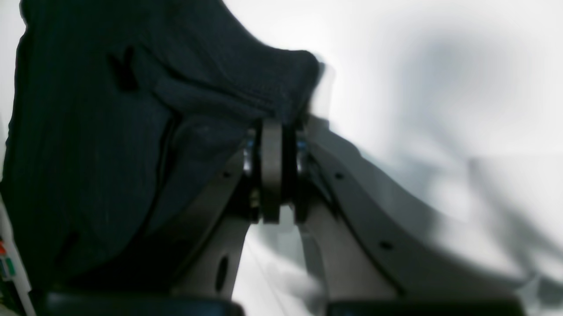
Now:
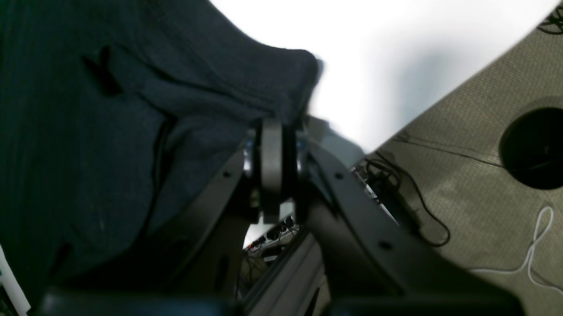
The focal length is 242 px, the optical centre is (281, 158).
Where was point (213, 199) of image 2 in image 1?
on the gripper
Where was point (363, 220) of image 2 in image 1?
on the gripper
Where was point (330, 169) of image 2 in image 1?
on the gripper
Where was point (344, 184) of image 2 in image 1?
on the gripper
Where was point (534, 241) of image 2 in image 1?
out of view
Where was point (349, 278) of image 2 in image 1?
on the gripper
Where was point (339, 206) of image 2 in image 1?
on the gripper
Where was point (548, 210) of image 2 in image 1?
out of view
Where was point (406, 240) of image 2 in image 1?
on the gripper
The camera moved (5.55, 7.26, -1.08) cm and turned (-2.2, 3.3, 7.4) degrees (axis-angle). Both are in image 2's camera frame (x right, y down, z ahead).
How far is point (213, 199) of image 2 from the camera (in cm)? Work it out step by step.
Match in image 1: it moves with the camera, so can't triangulate
Estimated depth ≈ 7.2 cm
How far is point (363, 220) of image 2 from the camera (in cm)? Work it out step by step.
Match in image 1: it moves with the camera, so can't triangulate
Estimated depth ≈ 6.3 cm
